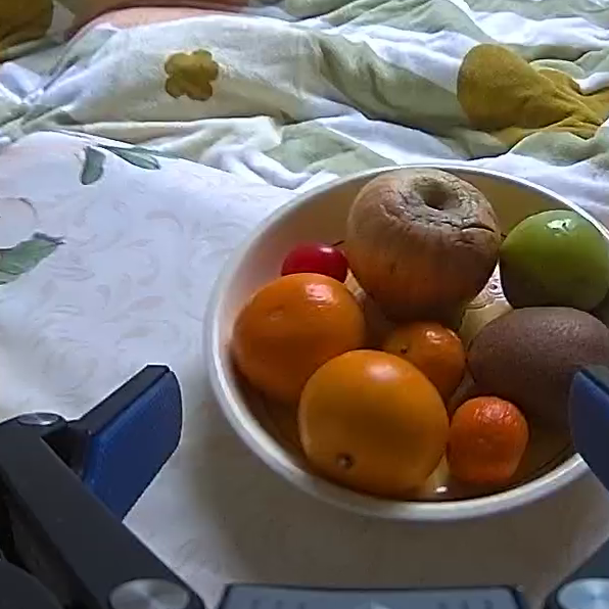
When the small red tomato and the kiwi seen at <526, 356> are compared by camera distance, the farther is the small red tomato.
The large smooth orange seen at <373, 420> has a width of 5.6 centimeters.
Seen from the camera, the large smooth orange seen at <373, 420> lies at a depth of 26.5 centimeters.
